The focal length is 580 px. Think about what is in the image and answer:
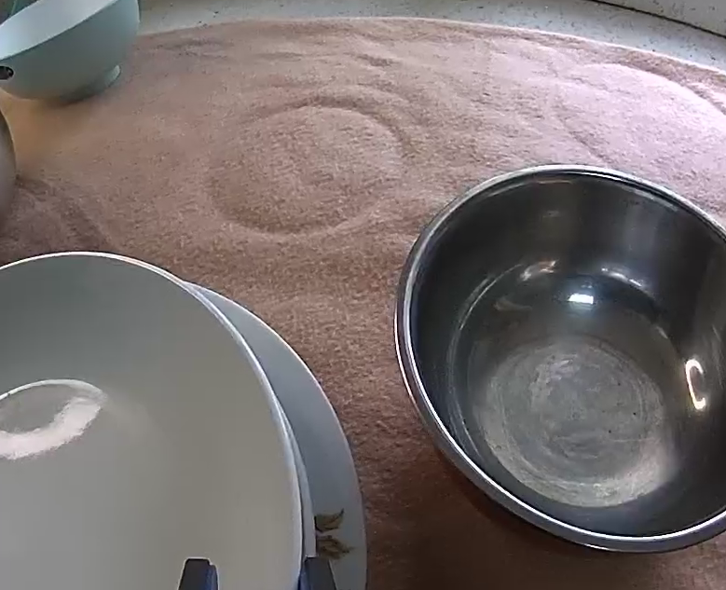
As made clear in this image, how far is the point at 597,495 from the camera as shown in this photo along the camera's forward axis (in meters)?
0.150

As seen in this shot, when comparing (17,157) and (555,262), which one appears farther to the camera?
(17,157)

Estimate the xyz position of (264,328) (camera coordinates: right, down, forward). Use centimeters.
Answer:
(-3.0, 1.0, 17.3)

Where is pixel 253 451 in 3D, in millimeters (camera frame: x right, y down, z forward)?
(-26, 36, 129)

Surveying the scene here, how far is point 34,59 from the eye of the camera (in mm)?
269

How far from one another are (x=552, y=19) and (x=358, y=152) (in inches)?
10.48

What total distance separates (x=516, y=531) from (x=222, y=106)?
0.246 m

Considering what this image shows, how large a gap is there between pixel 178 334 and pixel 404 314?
61mm

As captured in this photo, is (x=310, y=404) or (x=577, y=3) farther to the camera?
(x=577, y=3)

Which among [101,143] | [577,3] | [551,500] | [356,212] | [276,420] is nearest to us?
[276,420]

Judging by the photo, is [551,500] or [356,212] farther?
[356,212]

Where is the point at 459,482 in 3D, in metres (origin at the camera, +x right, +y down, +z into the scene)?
(0.031, 0.055, 0.167)

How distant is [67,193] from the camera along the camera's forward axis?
262 mm

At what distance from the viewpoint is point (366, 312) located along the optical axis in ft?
0.682

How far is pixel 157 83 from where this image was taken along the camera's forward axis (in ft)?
1.043

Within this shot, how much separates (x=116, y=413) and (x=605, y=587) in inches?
6.20

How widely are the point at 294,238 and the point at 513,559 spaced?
143mm

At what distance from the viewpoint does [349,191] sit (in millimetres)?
240

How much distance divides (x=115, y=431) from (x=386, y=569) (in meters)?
0.092

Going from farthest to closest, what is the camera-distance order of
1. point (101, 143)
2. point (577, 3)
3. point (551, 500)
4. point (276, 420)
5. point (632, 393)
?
point (577, 3) > point (101, 143) > point (632, 393) > point (551, 500) > point (276, 420)

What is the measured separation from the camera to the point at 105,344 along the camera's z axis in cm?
16.4

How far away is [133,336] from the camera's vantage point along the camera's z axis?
0.523 feet

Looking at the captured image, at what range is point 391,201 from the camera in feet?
0.770
